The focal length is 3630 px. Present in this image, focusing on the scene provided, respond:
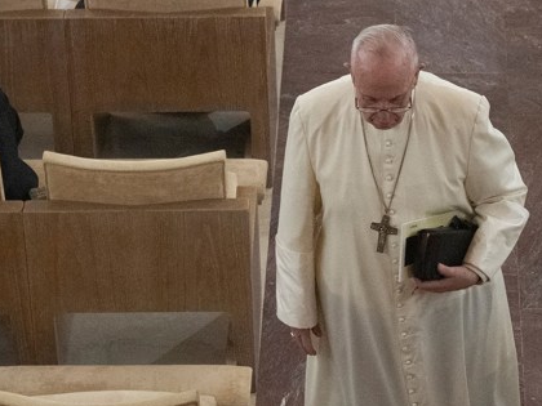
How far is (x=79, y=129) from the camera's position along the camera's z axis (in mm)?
11915

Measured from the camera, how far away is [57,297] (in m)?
9.97

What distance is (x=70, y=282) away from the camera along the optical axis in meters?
9.93

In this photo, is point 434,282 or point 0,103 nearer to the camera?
point 434,282

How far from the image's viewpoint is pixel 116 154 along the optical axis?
40.9ft

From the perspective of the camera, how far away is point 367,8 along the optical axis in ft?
45.2

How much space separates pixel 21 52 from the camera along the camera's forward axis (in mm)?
11689

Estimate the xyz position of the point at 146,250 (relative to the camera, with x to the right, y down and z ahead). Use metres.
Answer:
(-0.34, 0.13, 9.87)

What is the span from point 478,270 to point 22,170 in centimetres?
245

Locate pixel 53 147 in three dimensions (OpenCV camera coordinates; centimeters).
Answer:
(-73, -19, 1228)

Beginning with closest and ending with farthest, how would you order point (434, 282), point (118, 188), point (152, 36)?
point (434, 282) → point (118, 188) → point (152, 36)

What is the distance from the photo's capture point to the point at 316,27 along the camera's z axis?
13597mm

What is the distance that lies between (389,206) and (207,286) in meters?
1.80

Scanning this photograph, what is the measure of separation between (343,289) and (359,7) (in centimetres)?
551

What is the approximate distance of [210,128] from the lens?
41.4 ft

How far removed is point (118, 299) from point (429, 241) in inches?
78.9

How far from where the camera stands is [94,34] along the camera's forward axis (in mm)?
11576

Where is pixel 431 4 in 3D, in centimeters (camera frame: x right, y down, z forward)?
(61, -75, 1375)

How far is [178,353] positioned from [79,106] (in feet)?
4.60

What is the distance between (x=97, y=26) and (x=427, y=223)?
3533 mm

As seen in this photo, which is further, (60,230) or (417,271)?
(60,230)

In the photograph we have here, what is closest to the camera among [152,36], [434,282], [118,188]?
[434,282]

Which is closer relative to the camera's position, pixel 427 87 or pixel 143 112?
pixel 427 87
